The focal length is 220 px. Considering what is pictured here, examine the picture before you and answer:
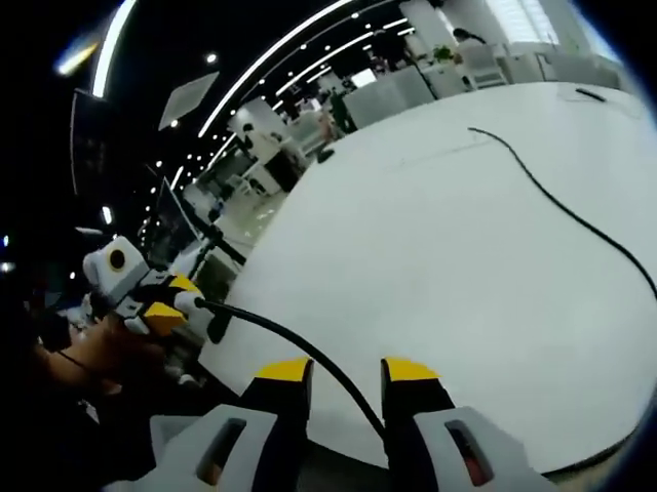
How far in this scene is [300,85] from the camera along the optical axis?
2.607 meters

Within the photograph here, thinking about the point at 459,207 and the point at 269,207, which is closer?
the point at 459,207

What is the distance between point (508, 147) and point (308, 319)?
1.728 feet

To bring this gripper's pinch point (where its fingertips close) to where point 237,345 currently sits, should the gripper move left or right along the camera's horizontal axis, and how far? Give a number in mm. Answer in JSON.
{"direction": "left", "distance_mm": 216}

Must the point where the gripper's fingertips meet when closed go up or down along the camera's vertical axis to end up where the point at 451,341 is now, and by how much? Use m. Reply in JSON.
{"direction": "down", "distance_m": 0.031}

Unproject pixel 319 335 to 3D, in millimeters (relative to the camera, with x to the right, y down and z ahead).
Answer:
(-27, 120, 302)

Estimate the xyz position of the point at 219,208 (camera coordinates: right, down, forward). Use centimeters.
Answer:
(-310.4, -119.3, 498.8)

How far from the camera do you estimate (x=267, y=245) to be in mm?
647

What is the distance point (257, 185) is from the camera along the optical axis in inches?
157.55

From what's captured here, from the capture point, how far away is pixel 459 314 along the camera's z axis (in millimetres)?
208

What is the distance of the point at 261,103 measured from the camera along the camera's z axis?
4419 millimetres

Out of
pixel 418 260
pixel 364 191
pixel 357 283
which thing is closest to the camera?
pixel 418 260

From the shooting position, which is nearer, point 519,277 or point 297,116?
point 519,277

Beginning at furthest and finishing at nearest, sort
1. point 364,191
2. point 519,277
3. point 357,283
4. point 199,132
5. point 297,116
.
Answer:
1. point 199,132
2. point 297,116
3. point 364,191
4. point 357,283
5. point 519,277

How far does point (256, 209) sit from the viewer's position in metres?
4.276

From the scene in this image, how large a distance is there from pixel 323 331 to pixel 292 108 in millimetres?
3297

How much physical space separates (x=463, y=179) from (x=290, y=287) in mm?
398

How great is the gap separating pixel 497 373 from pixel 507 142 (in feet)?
1.505

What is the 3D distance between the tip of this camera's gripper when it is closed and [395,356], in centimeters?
12.6

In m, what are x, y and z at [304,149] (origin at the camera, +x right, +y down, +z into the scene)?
(-0.461, -1.443, 2.713)

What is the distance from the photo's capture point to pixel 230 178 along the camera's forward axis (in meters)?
3.874

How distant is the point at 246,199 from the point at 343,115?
312.0cm

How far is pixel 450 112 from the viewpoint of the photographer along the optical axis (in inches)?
23.14

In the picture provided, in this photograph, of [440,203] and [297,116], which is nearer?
[440,203]

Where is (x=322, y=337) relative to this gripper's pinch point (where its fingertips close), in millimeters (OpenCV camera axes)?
(-26, 59, 172)

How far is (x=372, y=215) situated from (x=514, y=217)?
0.272 m

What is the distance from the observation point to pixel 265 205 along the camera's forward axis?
4.035 meters
